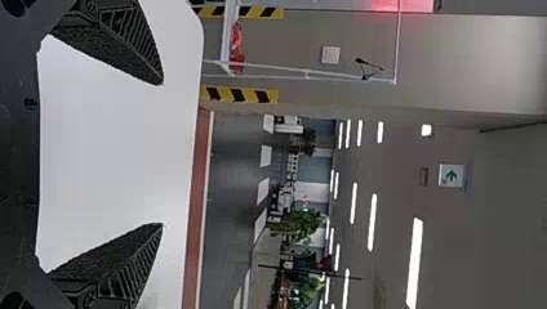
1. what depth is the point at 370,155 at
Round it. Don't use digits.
Seven hundred two centimetres.
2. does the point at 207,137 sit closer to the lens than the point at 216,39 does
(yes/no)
No.
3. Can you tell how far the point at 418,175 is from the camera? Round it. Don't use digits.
Three hundred ninety-seven centimetres.
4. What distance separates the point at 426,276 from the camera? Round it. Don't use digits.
Three hundred forty-eight centimetres.
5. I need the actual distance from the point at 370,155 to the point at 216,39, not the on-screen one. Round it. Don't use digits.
Five hundred seventy-seven centimetres.
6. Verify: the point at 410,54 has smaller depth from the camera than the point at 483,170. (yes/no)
Yes.
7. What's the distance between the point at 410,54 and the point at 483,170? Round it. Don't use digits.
One hundred forty-three centimetres.
